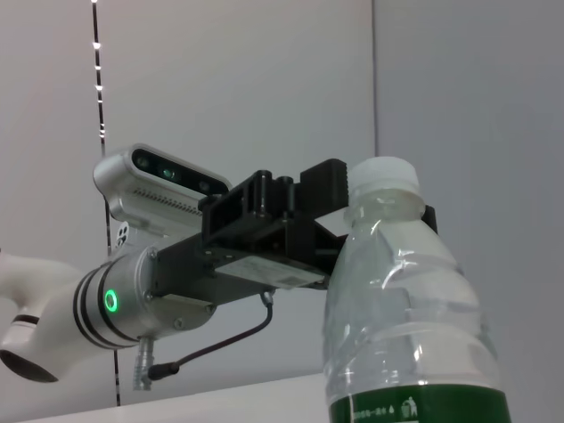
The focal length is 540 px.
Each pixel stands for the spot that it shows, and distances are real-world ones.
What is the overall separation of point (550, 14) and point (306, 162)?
1.286ft

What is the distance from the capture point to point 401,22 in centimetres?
81.1

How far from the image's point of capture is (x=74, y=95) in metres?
0.74

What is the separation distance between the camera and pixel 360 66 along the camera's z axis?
2.827ft

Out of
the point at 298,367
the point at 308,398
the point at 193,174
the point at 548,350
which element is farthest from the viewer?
the point at 298,367

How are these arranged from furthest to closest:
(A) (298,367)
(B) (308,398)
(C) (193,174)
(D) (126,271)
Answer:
1. (A) (298,367)
2. (B) (308,398)
3. (C) (193,174)
4. (D) (126,271)

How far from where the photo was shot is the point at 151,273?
0.965ft

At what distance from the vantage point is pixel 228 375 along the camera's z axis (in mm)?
797

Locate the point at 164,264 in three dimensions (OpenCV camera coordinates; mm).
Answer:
(-62, 28, 286)

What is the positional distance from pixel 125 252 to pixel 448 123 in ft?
1.64

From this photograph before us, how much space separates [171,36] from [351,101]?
0.950ft

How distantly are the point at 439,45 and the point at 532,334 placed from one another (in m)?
0.38

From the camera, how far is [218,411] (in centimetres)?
67.2

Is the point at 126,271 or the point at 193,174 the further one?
the point at 193,174

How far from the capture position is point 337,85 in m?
0.85

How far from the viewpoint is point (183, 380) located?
0.78 metres

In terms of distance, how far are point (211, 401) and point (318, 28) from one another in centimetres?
56.6

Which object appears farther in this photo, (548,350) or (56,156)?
(56,156)

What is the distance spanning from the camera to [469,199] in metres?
0.67

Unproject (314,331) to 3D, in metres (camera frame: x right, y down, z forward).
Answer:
(0.051, 0.187, 0.838)

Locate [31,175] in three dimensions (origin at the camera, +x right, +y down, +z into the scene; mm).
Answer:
(-332, -47, 725)

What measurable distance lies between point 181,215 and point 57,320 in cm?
10.7

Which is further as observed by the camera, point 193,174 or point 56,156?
point 56,156
